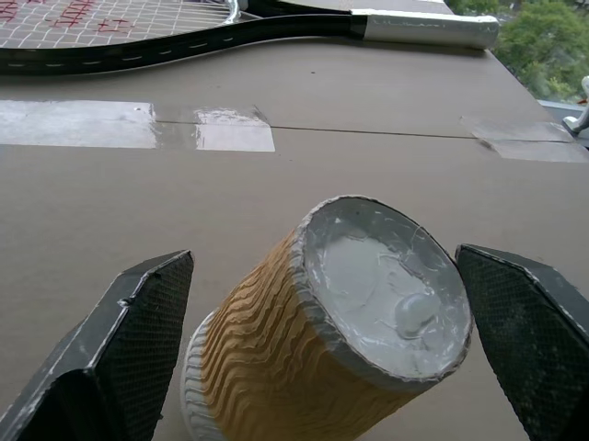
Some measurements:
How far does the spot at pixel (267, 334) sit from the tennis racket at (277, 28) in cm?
About 33.8 centimeters
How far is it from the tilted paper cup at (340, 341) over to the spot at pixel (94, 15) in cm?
About 38.2 centimeters
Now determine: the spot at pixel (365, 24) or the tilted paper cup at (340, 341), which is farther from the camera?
The spot at pixel (365, 24)
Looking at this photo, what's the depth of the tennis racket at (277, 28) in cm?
About 34.9 centimeters
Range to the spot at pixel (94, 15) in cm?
About 32.7 centimeters
